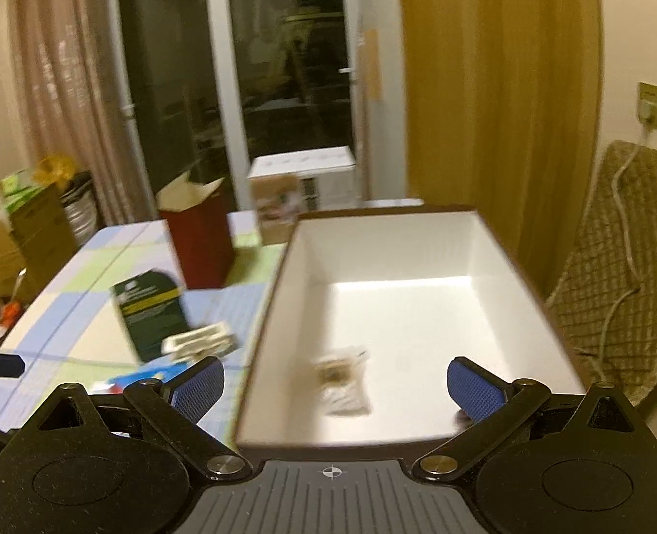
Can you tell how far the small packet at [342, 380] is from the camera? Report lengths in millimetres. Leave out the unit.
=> 345
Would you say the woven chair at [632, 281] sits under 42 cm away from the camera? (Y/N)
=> N
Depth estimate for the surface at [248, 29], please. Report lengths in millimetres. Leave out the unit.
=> 1501
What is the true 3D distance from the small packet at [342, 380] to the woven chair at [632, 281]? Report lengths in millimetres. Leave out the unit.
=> 617
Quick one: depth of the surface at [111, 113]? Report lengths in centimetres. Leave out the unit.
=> 143.4
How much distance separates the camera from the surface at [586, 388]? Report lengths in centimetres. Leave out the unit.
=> 19.7
